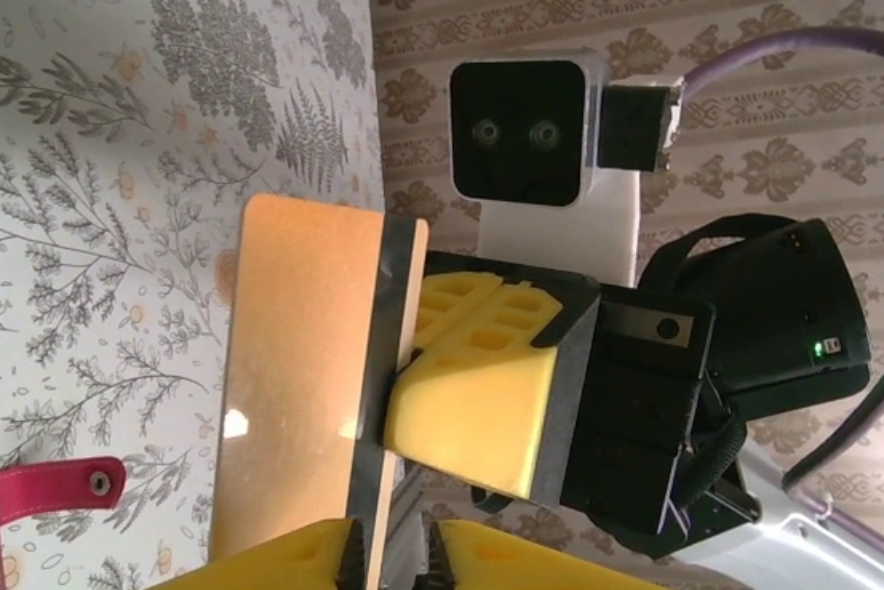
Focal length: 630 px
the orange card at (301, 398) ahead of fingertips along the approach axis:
0.7 in
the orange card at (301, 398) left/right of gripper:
left
